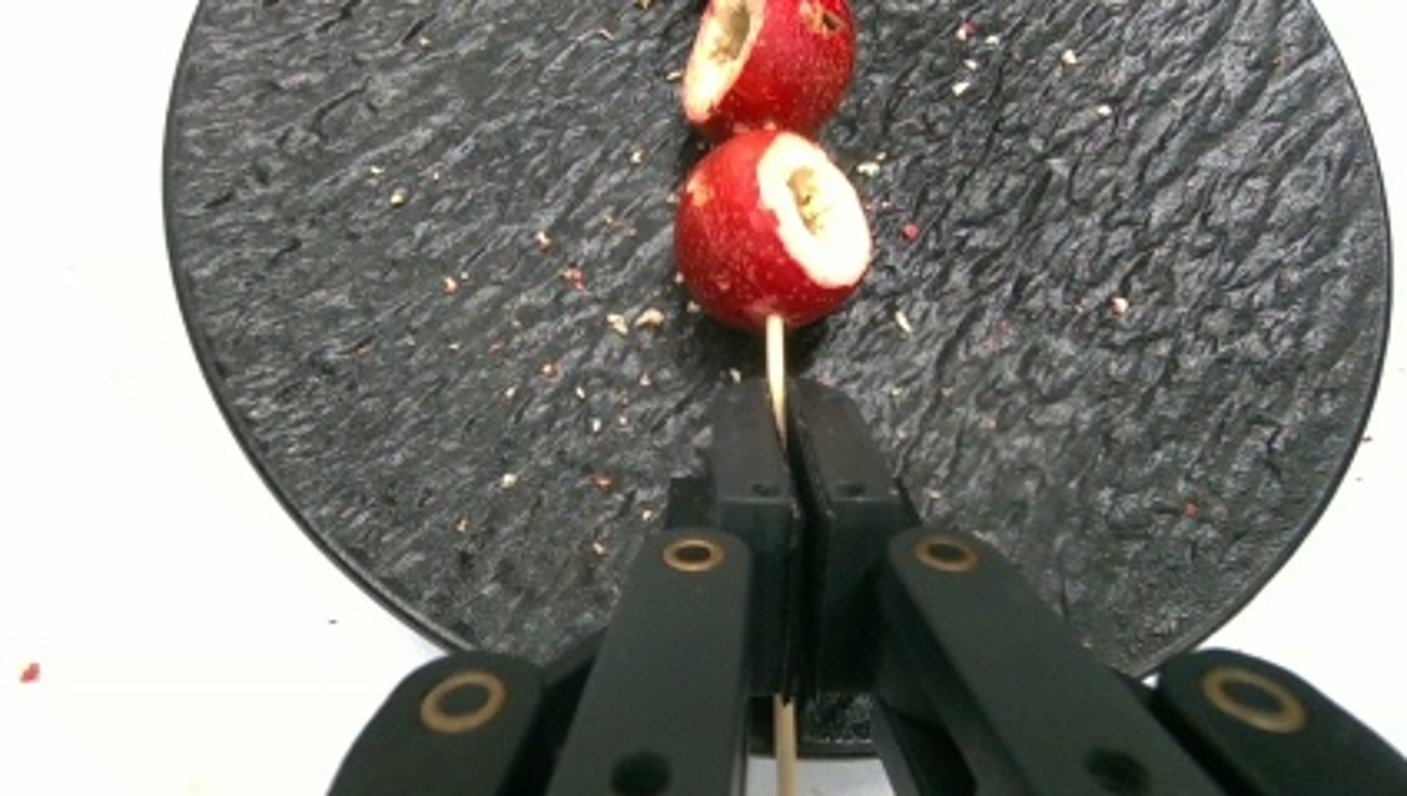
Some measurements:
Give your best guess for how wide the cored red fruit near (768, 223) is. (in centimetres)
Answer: 2.5 cm.
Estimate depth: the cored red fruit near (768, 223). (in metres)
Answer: 0.087 m.
